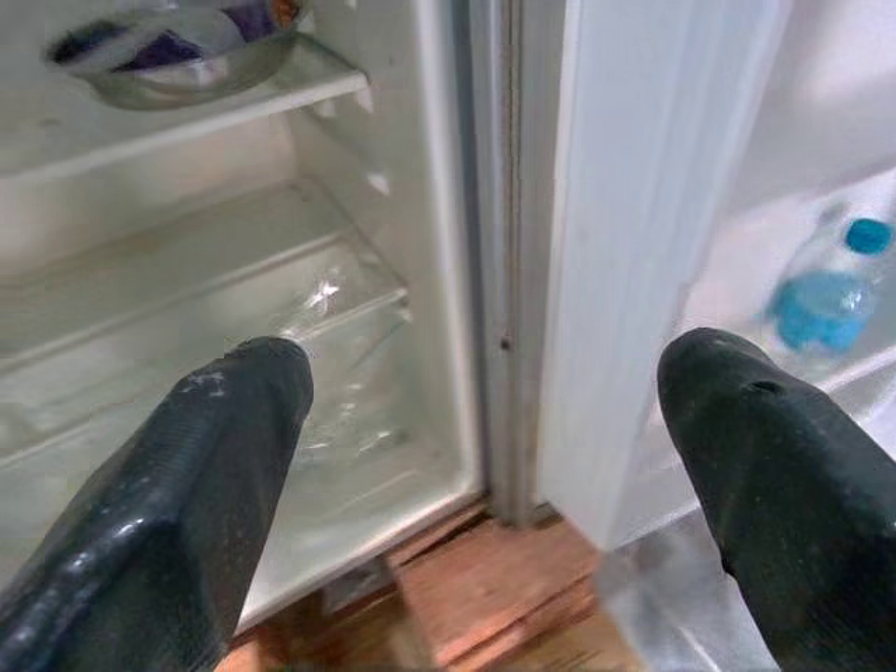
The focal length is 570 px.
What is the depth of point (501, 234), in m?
0.367
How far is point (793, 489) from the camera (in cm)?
6.6
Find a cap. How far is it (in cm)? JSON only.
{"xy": [870, 237], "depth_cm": 42.7}
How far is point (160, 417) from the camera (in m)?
0.067
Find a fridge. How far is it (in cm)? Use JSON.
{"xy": [480, 199], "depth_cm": 36.1}
